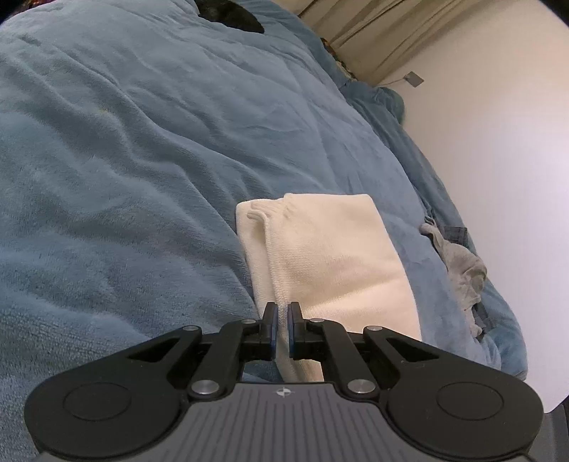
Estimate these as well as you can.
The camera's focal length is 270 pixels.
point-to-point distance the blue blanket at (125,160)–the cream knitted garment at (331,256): 6.5 in.
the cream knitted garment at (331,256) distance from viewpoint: 6.9 in.
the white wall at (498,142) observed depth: 35.4 in.
